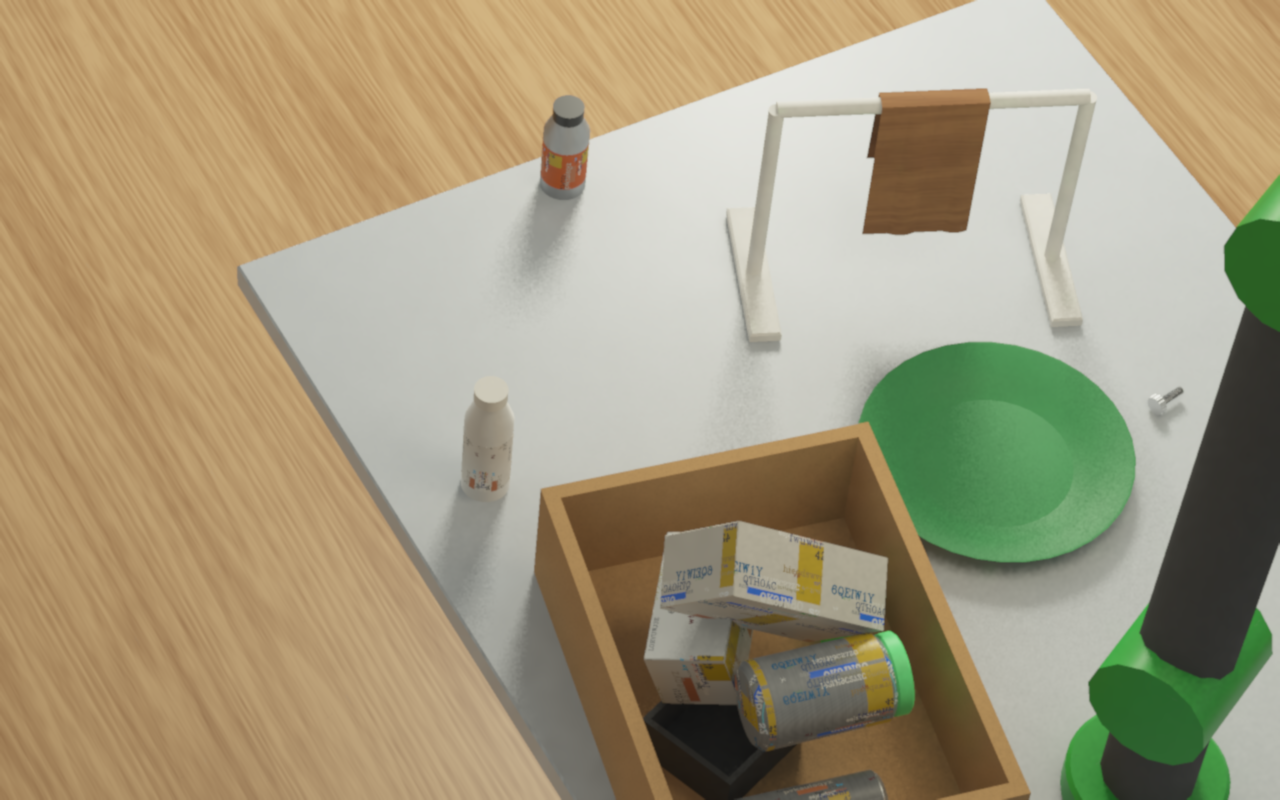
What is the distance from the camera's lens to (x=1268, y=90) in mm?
4800

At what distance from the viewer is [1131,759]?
3197 mm

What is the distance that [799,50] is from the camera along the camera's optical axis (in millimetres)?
4786

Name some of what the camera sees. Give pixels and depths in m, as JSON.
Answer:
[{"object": "bottle", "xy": [565, 149], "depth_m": 3.619}]

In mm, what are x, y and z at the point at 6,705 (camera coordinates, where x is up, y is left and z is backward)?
(-325, 674, -4089)

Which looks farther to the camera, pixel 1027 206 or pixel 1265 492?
pixel 1027 206

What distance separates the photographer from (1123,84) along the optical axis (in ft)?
15.710

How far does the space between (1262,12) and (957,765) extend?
187.9 cm

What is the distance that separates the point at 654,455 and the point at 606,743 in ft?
1.126

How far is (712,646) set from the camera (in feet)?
10.473

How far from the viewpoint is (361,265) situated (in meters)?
3.604

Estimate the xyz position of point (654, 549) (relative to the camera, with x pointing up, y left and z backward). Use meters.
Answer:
(-0.132, -0.013, -3.400)

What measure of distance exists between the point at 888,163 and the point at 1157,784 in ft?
2.127

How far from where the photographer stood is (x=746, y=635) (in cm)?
325.6

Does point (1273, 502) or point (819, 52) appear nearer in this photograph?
point (1273, 502)

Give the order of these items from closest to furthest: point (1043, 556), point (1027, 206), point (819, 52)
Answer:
1. point (1043, 556)
2. point (1027, 206)
3. point (819, 52)

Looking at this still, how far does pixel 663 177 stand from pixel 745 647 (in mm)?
621

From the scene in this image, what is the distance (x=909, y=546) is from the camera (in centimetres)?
329.0
